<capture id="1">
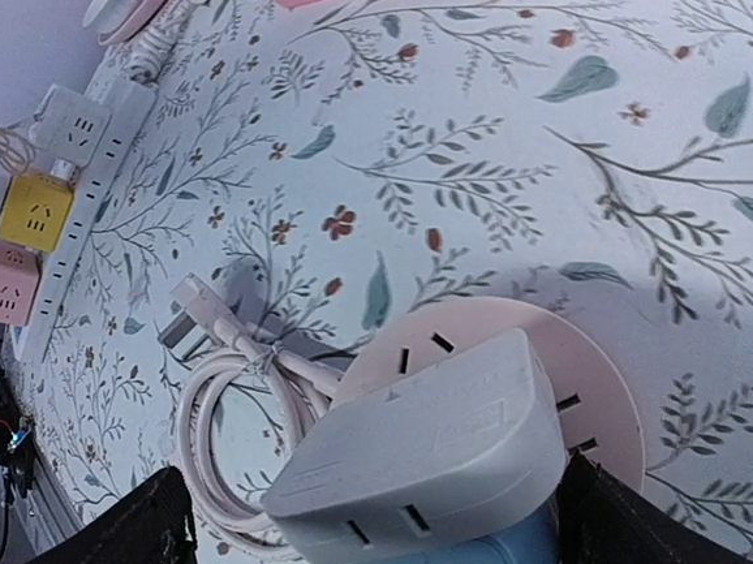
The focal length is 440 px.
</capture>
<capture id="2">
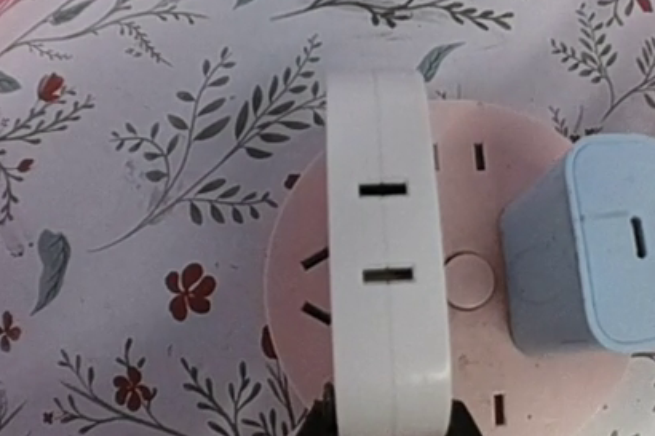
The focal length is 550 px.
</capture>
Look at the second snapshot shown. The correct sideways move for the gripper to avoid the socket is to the left.
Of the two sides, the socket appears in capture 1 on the left.
